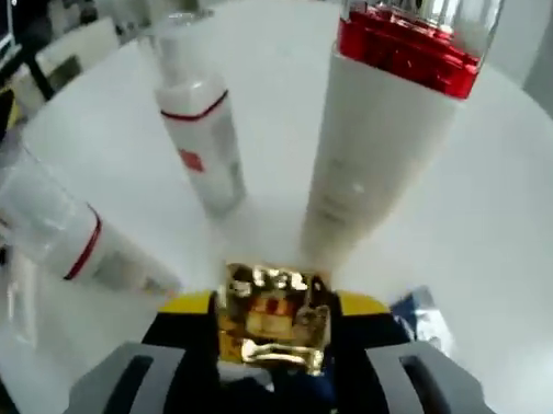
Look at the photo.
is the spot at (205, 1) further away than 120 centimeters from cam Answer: Yep
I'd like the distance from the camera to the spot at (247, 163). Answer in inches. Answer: 7.2 inches.
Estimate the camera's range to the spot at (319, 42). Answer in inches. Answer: Estimated at 12.6 inches.
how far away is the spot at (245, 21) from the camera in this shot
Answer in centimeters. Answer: Around 40.5 centimeters.
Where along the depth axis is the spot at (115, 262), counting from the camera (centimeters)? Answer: About 7.3 centimeters.
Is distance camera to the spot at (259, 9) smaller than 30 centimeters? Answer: Nope
